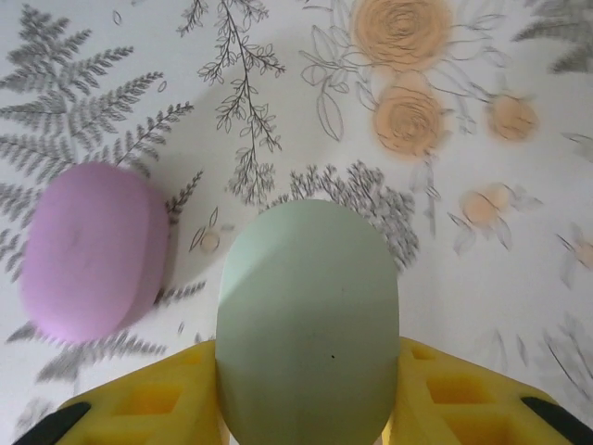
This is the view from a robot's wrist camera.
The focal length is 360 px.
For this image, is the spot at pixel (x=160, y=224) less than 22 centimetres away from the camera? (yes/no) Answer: Yes.
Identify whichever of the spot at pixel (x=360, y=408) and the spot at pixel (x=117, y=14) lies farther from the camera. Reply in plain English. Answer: That would be the spot at pixel (x=117, y=14).
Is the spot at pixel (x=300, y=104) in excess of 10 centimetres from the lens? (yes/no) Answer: Yes.
